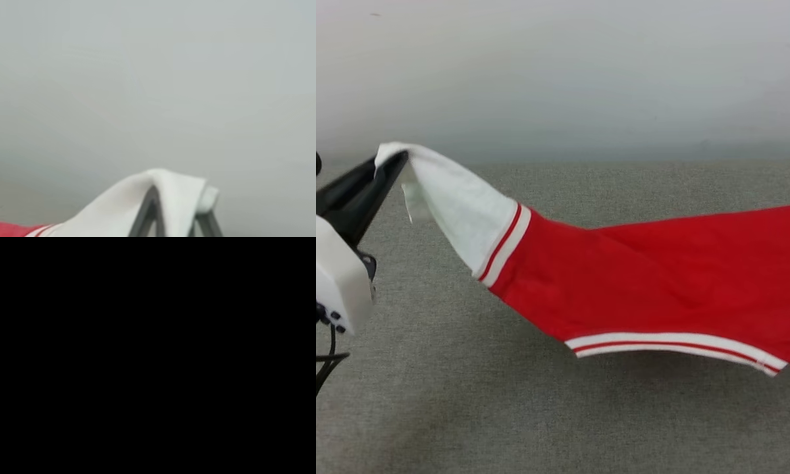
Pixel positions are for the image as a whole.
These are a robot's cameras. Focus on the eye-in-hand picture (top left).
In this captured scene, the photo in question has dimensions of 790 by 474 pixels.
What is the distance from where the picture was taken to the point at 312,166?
59.9 centimetres

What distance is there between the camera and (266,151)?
61.3cm

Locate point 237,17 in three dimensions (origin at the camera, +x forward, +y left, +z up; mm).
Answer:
(565, -111, 138)

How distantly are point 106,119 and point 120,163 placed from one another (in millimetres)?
84

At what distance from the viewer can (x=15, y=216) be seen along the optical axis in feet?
1.736

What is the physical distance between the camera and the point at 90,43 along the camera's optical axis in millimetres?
643

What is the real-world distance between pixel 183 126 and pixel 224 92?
0.284 ft

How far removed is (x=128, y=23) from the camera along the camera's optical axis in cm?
61.4

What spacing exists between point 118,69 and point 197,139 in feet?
0.553

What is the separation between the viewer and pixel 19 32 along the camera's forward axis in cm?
67.4

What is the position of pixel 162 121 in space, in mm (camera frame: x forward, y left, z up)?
(650, -7, -6)

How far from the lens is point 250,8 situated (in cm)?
55.6

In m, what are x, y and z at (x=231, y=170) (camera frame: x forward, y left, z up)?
(0.642, -0.121, -0.085)

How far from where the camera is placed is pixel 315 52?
547 mm

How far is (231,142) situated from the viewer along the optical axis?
0.626m

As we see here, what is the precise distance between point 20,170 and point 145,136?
0.926 feet
